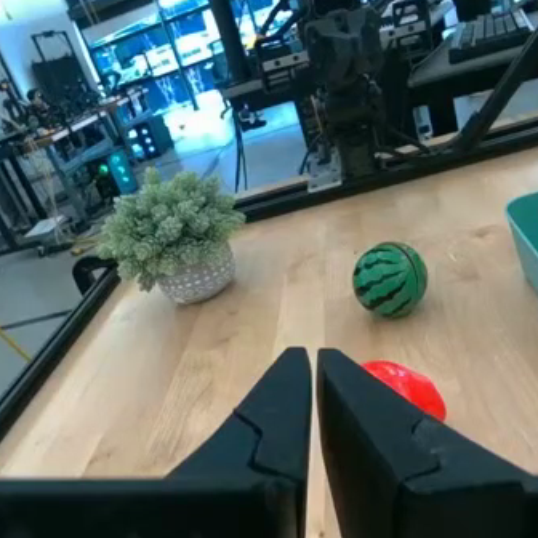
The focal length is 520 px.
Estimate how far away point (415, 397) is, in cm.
30.3
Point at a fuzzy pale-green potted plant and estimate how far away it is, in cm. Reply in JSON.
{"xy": [173, 223], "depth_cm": 51.6}
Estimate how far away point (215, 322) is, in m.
0.539
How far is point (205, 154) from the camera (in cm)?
466.9
